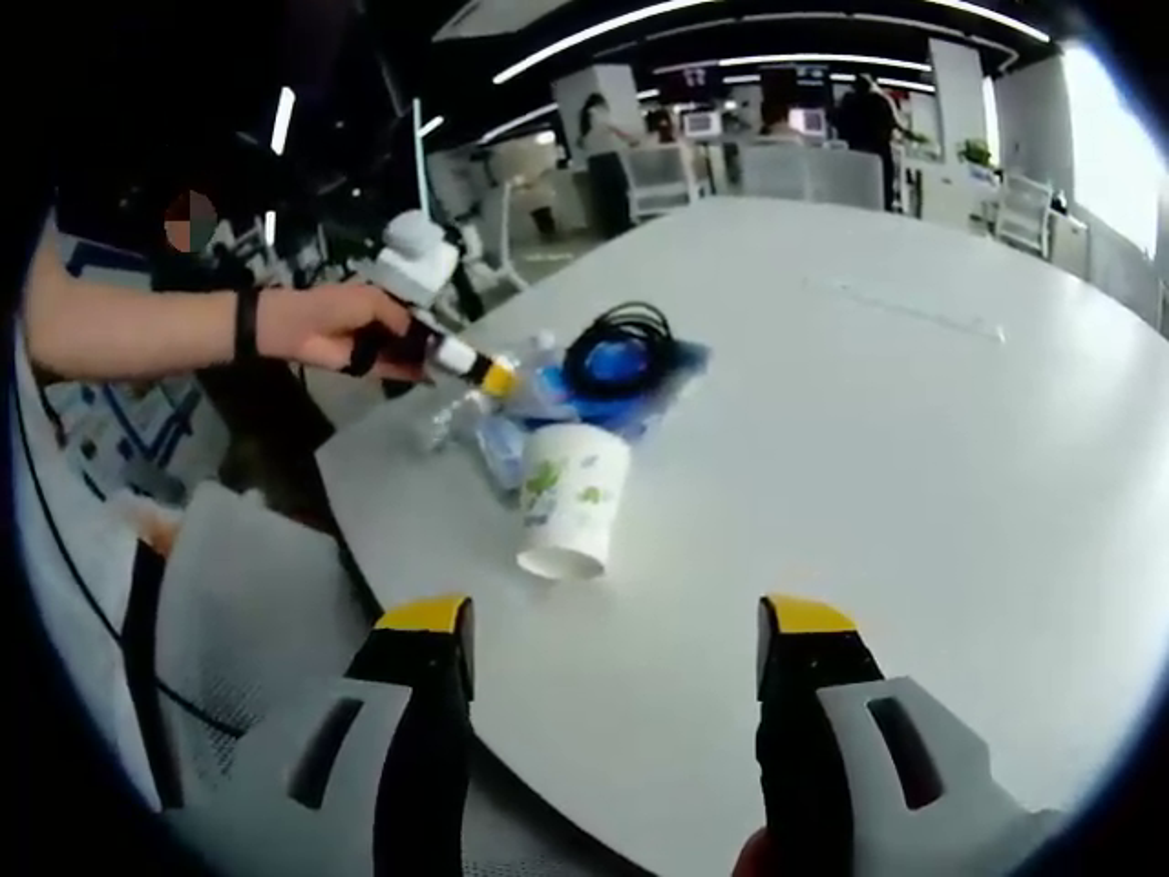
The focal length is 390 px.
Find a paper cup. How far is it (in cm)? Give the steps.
Location: (574, 461)
Endpoints: (566, 579), (580, 424)
Size in the image = sqrt((580 - 566)^2 + (579 - 424)^2) = 156 px
Physical size: about 9.9 cm
Distance from the camera = focal length * physical size / size in the image = 390 * 9.9 / 156 = 24.8 cm
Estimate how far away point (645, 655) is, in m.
0.185
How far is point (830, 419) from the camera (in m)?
0.272
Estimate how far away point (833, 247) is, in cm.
53.3
